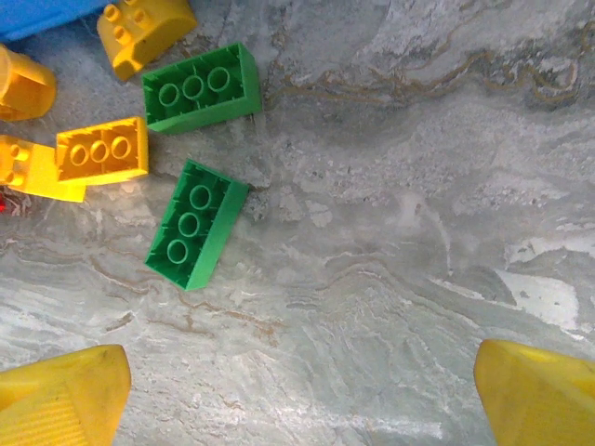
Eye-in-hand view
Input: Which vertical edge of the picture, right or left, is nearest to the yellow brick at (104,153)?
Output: left
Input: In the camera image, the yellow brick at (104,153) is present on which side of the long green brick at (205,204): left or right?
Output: left
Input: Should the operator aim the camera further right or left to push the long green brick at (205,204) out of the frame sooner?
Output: right
